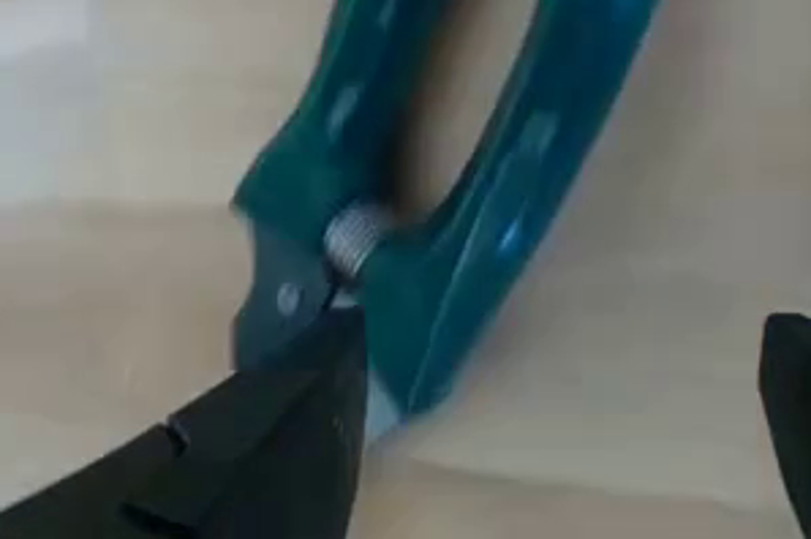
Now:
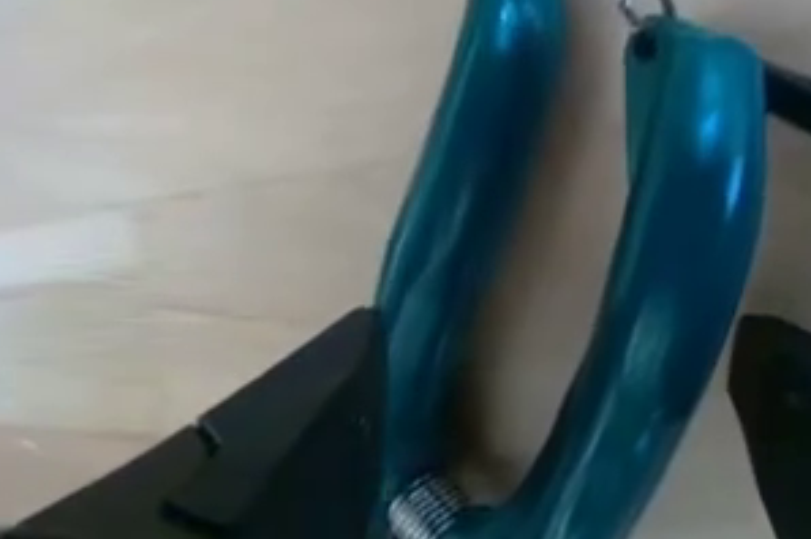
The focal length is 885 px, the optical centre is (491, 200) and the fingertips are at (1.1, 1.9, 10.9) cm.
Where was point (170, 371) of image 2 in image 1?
[120, 148]
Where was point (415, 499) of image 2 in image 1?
[346, 223]
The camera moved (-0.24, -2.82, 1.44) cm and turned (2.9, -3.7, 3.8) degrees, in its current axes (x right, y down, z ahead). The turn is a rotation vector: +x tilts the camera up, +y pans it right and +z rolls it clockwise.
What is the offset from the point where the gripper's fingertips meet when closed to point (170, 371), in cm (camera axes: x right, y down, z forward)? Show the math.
Match in image 1: (120, 148)
Lens distortion: small
With the camera's turn undone = (120, 148) rotated by (-2.9, 3.7, -3.8) degrees = (185, 216)
Disparity in y = 216 - 371 = -155 px
Pixels from centre = 216 - 200 = 16 px
Depth = (focal length * move down - pixels from centre * move ahead) / disparity = (885 * (-2.82) - 16 * 1.44) / (-155) = (-2495.7 - 23.04) / (-155) = -2518.74 / (-155) = 16.2 cm
Right of the camera = (x - centre x) * depth / focal length = (170 - 491) * 16.2 / 885 = -5.9 cm
Down from the camera = (y - centre y) * depth / focal length = (371 - 200) * 16.2 / 885 = 3.1 cm
Offset = (right, down, depth) - fingertips = (-5.9, 3.1, 16.2) - (1.1, 1.9, 10.9) = (-7.0, 1.2, 5.3) cm
Between the fingers? no
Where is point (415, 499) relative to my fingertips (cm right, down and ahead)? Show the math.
Match in image 1: (346, 223)
Lens distortion: small
With the camera's turn undone = (346, 223) rotated by (-2.9, 3.7, -3.8) degrees = (407, 275)
Disparity in y = 275 - 499 = -224 px
Pixels from centre = 275 - 200 = 75 px
Depth = (focal length * move down - pixels from centre * move ahead) / disparity = (885 * (-2.82) - 75 * 1.44) / (-224) = (-2495.7 - 108) / (-224) = -2603.7 / (-224) = 11.6 cm
Right of the camera = (x - centre x) * depth / focal length = (415 - 491) * 11.6 / 885 = -1.0 cm
Down from the camera = (y - centre y) * depth / focal length = (499 - 200) * 11.6 / 885 = 3.9 cm
Offset = (right, down, depth) - fingertips = (-1.0, 3.9, 11.6) - (1.1, 1.9, 10.9) = (-2.1, 2.0, 0.7) cm
Between the fingers? no
